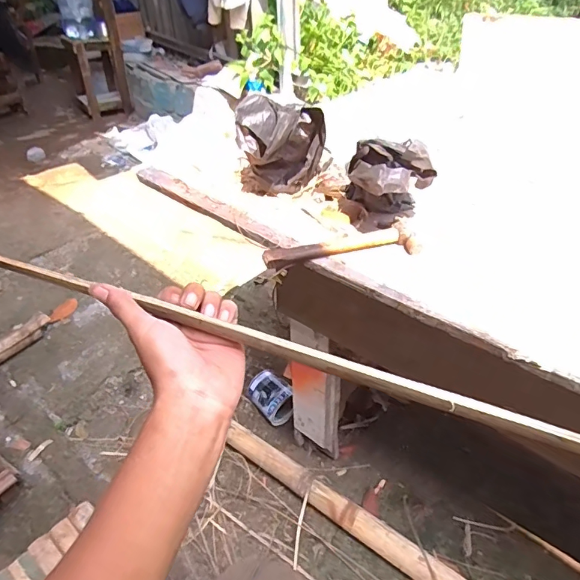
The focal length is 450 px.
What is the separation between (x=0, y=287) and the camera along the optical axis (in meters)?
1.862

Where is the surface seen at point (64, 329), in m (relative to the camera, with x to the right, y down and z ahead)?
(-0.816, 0.142, 1.629)

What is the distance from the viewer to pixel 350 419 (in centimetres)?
127.5

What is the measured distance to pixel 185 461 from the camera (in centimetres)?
30.8

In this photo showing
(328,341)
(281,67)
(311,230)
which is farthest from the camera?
(281,67)

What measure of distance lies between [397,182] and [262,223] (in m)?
0.252

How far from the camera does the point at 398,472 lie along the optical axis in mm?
1191

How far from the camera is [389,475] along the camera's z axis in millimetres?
1184

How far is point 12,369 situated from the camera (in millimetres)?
1478

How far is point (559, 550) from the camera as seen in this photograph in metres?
1.020

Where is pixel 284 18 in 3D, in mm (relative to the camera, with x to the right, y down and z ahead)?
(-32, -1511, 2510)

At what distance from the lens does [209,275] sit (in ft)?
6.116

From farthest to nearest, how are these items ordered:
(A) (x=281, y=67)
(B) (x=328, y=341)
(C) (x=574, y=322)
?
(A) (x=281, y=67) → (B) (x=328, y=341) → (C) (x=574, y=322)

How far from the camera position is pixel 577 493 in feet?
3.606

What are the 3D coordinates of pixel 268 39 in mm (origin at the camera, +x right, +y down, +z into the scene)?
(-124, -1453, 2616)

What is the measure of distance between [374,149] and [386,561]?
0.902 metres

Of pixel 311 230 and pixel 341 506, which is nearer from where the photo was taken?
pixel 311 230

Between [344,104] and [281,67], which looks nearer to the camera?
[344,104]

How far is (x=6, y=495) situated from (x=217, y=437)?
1099mm

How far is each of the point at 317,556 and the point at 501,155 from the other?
3.359ft

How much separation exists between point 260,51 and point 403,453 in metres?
2.366

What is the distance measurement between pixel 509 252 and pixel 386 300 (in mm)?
252
